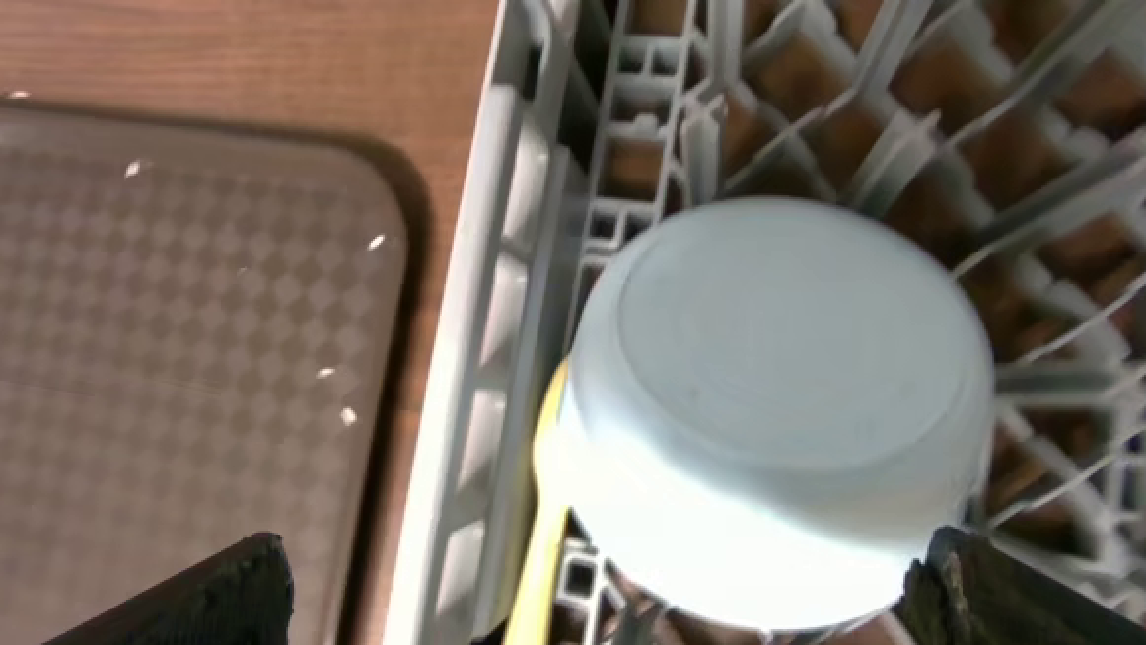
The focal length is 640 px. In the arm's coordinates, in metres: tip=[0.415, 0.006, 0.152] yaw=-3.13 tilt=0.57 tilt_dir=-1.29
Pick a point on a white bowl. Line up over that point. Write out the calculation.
White bowl: pixel (778, 425)
Where the gripper would land: (634, 529)
Offset right in the picture ≈ 0.032 m
Offset up in the picture ≈ 0.025 m
Picture right, in the arm's axes = (cos(yaw), sin(yaw)) = (cos(-3.13), sin(-3.13)) = (-1.000, -0.012)
Picture up, in the arm's axes = (-sin(yaw), cos(yaw)) = (0.012, -1.000)
Move = offset right × picture right + offset up × picture up = 0.032 × (-1.000, -0.012) + 0.025 × (0.012, -1.000) = (-0.032, -0.025) m
Goal = tip + move = (0.415, 0.006) + (-0.032, -0.025) = (0.383, -0.019) m
Distance to move = √((-0.032)² + (-0.025)²) = 0.041 m
Lined up to begin with (within 0.02 m)? 0.041 ≥ 0.02, so no
